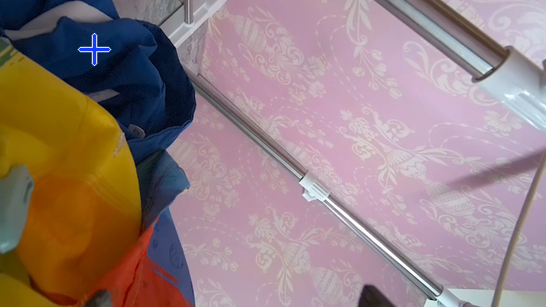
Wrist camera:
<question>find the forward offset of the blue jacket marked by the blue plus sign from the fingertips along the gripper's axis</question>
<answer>18 centimeters</answer>
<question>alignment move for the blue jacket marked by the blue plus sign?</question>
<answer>11 centimeters to the left and 3 centimeters up</answer>
